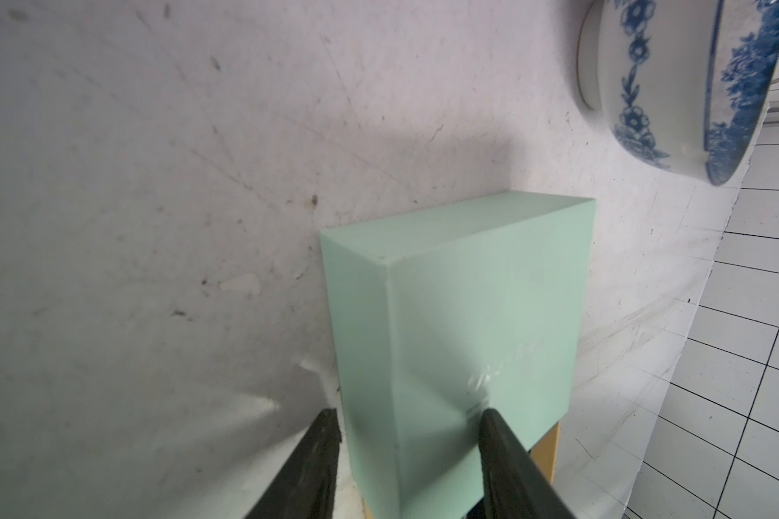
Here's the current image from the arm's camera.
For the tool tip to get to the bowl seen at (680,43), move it 8.9cm to the right, 9.9cm up and 4.8cm forward.
